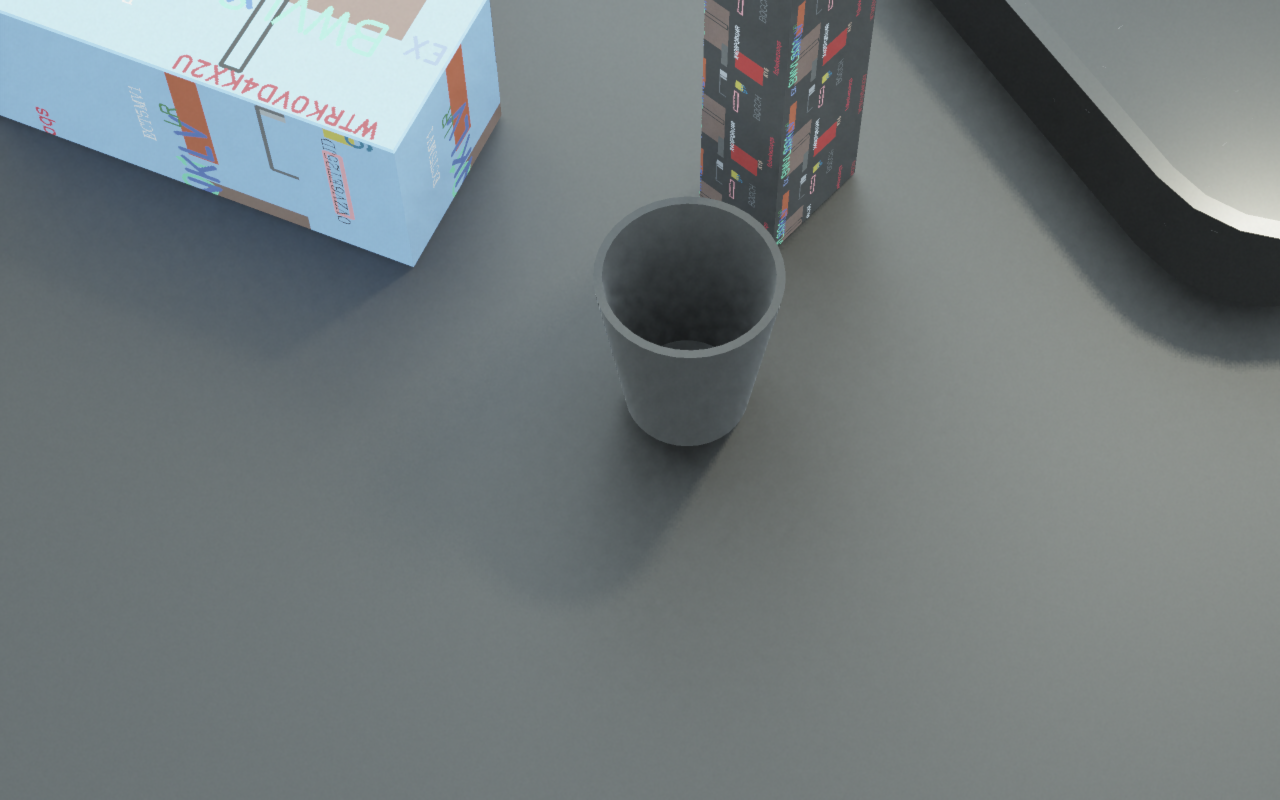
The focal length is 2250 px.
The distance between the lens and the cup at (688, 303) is 32 inches.
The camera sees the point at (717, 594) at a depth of 31 inches.
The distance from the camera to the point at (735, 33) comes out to 30 inches.
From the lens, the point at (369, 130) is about 31 inches away.
